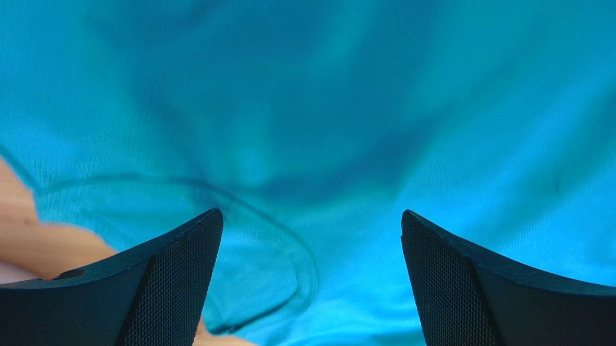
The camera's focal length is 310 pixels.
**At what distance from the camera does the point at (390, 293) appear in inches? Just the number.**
9.4

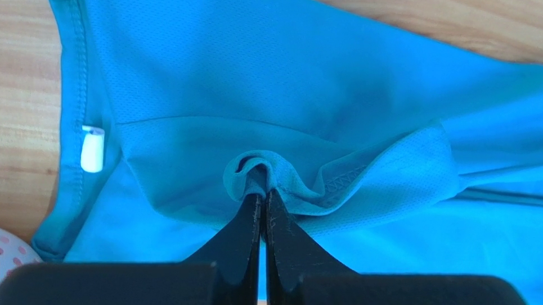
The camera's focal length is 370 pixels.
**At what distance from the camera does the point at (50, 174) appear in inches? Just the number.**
8.4

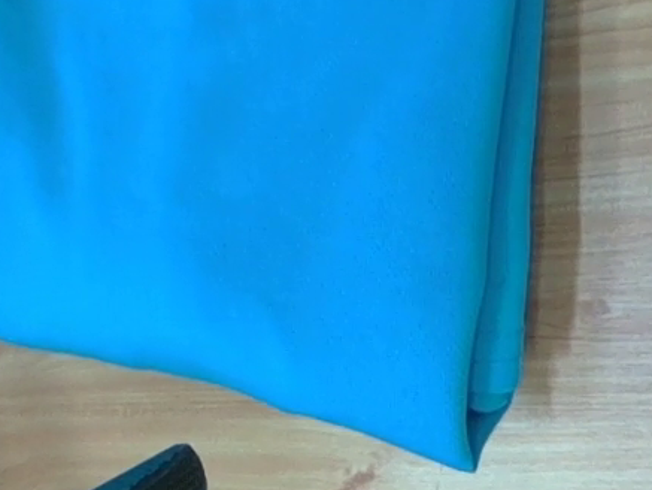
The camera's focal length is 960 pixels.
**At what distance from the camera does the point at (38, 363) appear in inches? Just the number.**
16.6

